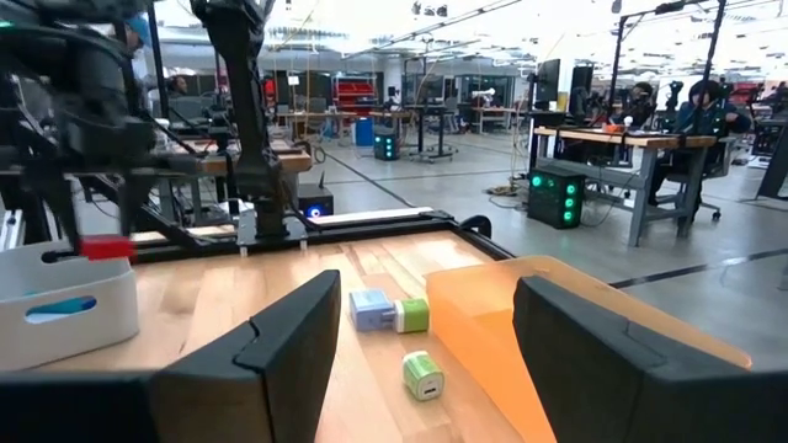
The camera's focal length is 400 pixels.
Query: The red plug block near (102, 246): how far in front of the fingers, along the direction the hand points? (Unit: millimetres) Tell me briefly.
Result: That'd be 255 mm.
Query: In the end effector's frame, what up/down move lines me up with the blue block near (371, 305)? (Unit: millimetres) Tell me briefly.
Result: Move the gripper 214 mm down.
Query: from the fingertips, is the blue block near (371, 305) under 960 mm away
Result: Yes
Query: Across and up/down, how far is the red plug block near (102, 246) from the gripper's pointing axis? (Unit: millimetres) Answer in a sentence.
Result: Move the gripper 293 mm to the left and 106 mm down.
